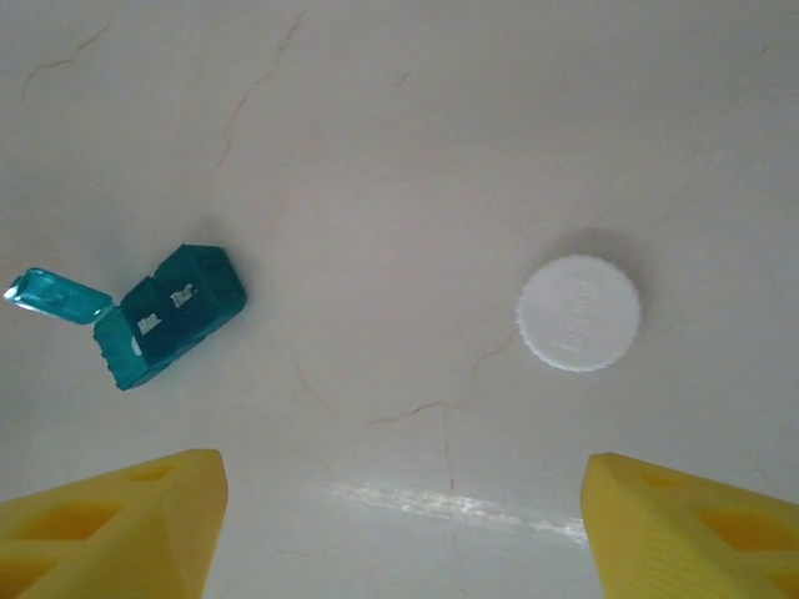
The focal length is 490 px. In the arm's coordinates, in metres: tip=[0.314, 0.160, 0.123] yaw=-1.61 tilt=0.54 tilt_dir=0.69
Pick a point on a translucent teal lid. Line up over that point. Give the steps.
Translucent teal lid: at (43, 292)
Spot straight below the gripper: (505, 367)
Gap right in the picture: about -0.206 m
Gap up in the picture: about 0.028 m
Picture right, in the arm's axes = (cos(yaw), sin(yaw)) = (cos(-1.61), sin(-1.61)) = (-0.039, -0.999)
Picture up, in the arm's axes = (-sin(yaw), cos(yaw)) = (0.999, -0.039)
Move = gap right * picture right + gap up * picture up = -0.206 * (-0.039, -0.999) + 0.028 * (0.999, -0.039) = (0.036, 0.205) m
Goal = tip + move = (0.314, 0.160) + (0.036, 0.205) = (0.350, 0.365) m
Length of the move = sqrt(0.036^2 + 0.205^2) = 0.208 m
Lined up before moving (within 0.02 m)? 0.208 >= 0.02, so no
